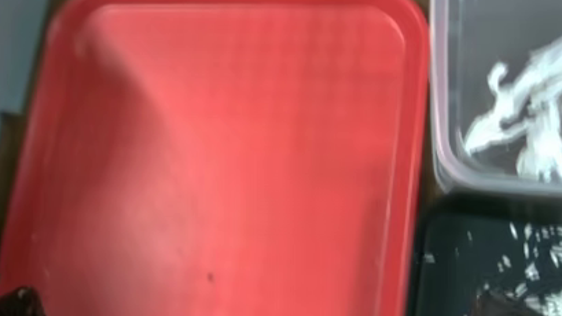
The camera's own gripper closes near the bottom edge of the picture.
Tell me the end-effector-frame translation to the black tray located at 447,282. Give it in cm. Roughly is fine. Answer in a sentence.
The TCP reaches the black tray located at 447,282 after a tool-frame translation of 11cm right, 11cm down and 14cm forward.

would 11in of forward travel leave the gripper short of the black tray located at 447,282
nope

